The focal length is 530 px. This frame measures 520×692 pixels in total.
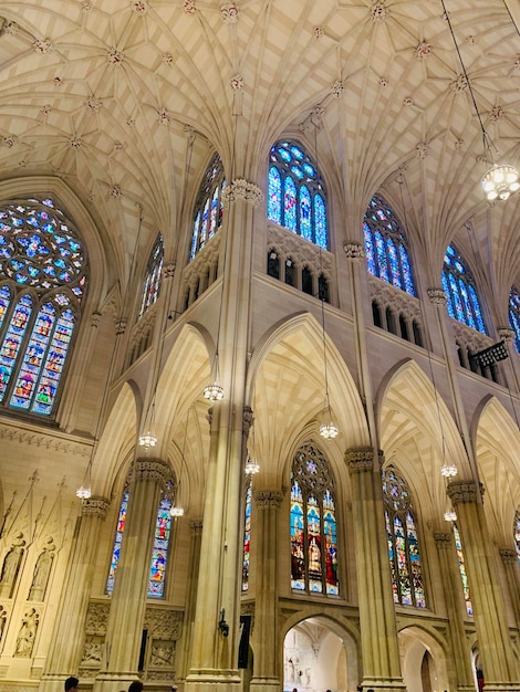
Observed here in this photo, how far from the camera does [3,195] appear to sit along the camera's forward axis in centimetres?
2019

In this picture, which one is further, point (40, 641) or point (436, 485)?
point (436, 485)

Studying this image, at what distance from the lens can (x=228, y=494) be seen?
34.5ft

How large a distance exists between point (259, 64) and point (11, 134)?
9.06 m

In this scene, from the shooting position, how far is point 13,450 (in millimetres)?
16484

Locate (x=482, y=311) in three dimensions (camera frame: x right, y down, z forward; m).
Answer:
(9.21, -1.44, 21.98)

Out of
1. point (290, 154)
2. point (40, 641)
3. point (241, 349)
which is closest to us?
point (241, 349)

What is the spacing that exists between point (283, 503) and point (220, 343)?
8.80 metres

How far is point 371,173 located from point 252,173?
5.43 metres

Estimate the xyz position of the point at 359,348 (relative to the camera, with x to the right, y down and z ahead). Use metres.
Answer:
(2.78, 0.08, 14.95)

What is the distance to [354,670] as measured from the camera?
57.3 feet

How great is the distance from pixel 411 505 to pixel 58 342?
619 inches

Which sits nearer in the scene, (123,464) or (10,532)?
(10,532)

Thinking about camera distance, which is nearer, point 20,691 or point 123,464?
point 20,691

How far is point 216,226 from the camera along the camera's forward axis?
673 inches

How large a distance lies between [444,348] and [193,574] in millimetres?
11477

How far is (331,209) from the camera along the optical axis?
1838 centimetres

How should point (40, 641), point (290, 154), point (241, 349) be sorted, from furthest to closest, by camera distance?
point (290, 154)
point (40, 641)
point (241, 349)

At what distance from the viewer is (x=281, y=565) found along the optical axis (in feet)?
58.0

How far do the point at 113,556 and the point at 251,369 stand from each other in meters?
9.47

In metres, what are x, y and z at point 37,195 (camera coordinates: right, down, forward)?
(-8.94, -6.06, 21.34)

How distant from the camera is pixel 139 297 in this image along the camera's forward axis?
20750 millimetres

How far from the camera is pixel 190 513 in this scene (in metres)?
19.5
